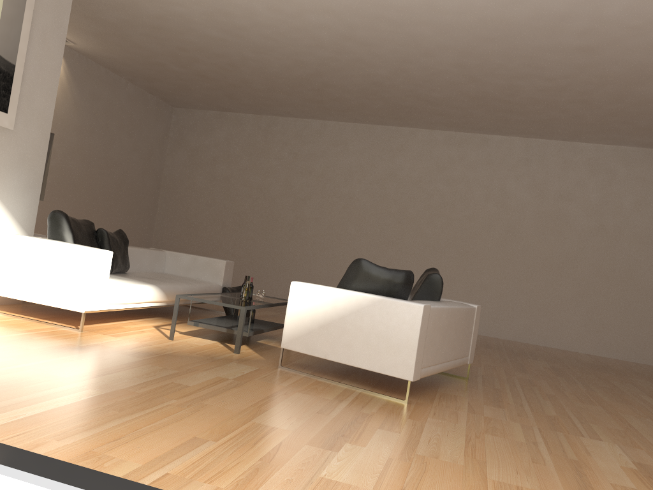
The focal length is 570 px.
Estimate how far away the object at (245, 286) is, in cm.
573.0
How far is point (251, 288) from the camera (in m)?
5.811
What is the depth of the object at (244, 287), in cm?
591.5
